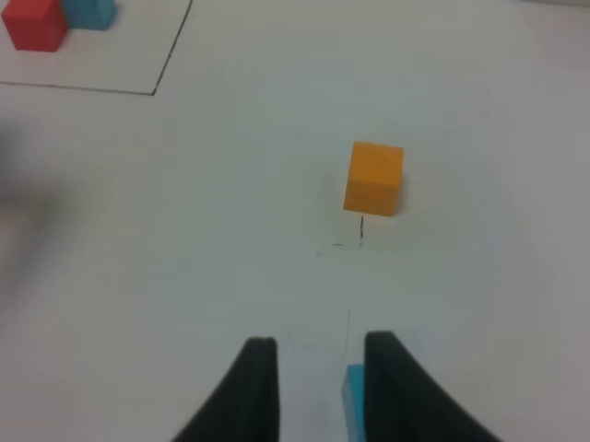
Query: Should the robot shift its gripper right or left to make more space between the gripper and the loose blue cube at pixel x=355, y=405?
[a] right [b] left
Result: b
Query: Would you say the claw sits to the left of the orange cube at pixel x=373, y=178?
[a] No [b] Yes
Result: b
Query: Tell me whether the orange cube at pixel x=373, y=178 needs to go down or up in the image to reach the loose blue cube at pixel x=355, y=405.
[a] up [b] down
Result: b
